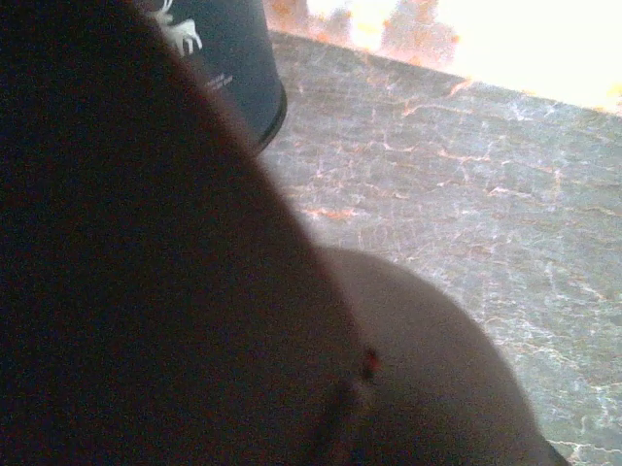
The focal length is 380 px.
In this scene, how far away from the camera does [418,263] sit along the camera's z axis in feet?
1.086

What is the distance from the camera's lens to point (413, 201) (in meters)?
0.366

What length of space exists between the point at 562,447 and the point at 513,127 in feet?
0.991

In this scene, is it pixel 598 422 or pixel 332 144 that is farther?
pixel 332 144

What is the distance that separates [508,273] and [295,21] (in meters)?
0.447

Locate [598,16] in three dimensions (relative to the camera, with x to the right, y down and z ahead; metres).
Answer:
(0.265, -0.200, 0.353)

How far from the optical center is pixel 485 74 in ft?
1.474

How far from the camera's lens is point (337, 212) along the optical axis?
14.52 inches

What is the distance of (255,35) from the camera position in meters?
0.355

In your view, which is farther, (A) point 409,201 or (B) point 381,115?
(B) point 381,115

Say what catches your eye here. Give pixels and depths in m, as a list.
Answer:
- dark blue bin (228, 49): 0.326 m

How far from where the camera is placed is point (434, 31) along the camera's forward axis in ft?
1.466

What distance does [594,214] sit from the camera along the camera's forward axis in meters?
0.339

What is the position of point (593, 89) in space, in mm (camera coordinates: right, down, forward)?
(296, -149, 401)

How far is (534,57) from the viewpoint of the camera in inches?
16.06

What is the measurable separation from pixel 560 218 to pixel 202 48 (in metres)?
0.343

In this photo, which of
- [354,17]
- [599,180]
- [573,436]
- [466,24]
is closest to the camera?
[573,436]

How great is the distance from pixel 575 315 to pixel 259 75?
0.352 meters
